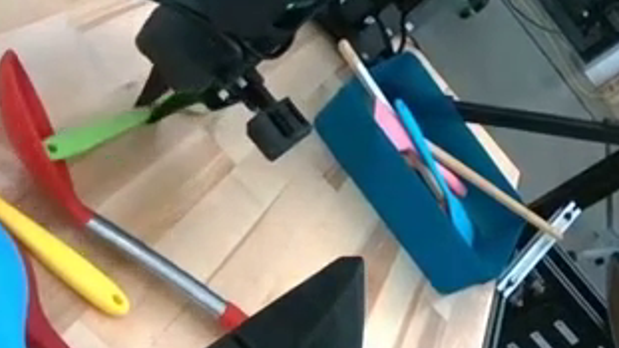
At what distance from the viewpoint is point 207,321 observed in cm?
47.1

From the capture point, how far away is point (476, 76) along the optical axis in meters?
3.48

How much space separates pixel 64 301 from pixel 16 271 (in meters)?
0.04

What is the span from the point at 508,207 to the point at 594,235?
114.53 inches

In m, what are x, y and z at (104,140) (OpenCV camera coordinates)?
(-0.139, -0.024, 0.484)

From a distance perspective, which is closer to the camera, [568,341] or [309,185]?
[309,185]

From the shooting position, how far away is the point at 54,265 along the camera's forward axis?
41.3 cm

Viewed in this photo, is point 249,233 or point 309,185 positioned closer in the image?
point 249,233

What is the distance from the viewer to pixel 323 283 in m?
0.09

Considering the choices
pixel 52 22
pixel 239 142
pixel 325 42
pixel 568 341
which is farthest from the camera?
pixel 568 341

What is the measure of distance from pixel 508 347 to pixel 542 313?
0.274 feet

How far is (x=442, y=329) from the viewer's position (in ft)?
2.12

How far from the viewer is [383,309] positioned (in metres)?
0.60

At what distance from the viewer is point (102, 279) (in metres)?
0.42

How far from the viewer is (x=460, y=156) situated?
78.6 cm

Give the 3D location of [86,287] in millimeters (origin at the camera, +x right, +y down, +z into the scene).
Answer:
(-129, 68, 415)

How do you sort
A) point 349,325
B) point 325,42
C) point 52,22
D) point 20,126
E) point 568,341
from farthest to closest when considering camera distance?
point 568,341, point 325,42, point 52,22, point 20,126, point 349,325

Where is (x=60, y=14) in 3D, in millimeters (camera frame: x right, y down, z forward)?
(-185, -121, 534)

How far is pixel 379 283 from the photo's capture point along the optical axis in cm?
61.9

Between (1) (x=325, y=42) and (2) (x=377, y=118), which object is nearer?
(2) (x=377, y=118)

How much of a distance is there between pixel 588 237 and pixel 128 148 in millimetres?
3296

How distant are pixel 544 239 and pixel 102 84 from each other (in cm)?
53.5

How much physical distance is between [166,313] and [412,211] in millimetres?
289
